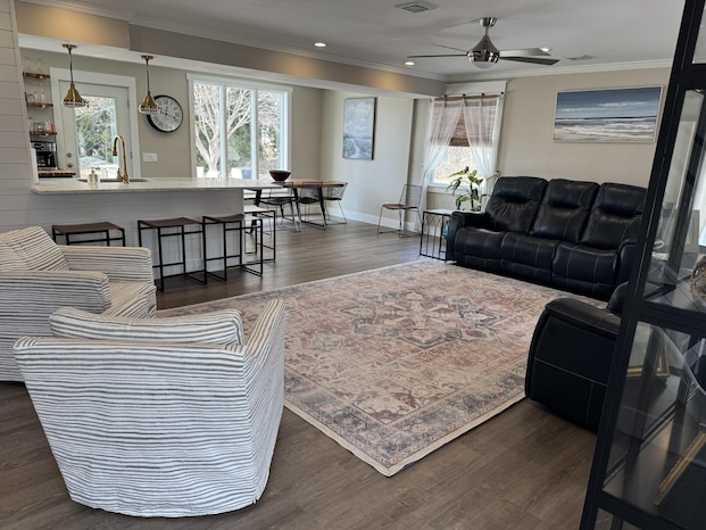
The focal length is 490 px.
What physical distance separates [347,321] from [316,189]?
467 cm

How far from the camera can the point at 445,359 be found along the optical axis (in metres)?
3.39

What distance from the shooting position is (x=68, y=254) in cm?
331

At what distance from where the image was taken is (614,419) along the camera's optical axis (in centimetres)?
137

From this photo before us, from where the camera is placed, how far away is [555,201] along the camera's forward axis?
230 inches

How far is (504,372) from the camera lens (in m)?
3.25

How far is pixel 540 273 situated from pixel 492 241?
67 cm

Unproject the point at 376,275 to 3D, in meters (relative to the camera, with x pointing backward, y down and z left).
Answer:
(-5.50, 0.12, -0.27)

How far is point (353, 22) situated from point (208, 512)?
416cm

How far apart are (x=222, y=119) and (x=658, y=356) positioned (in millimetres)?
7910

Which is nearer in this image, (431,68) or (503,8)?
(503,8)

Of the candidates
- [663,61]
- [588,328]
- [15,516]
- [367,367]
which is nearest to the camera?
[15,516]

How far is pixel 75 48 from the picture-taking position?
4632 millimetres

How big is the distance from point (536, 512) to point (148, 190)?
4137mm

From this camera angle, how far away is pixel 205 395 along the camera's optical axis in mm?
1687

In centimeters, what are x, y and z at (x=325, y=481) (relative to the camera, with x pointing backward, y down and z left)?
(-213, 95, 12)

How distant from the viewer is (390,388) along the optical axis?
295 cm

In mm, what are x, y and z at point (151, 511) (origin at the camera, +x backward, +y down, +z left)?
(-1883, 949, 776)

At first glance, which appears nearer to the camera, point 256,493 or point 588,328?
point 256,493

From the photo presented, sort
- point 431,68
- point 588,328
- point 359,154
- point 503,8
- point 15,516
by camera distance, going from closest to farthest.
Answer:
point 15,516, point 588,328, point 503,8, point 431,68, point 359,154

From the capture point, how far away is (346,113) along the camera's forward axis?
904 cm

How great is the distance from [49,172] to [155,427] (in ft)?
18.3
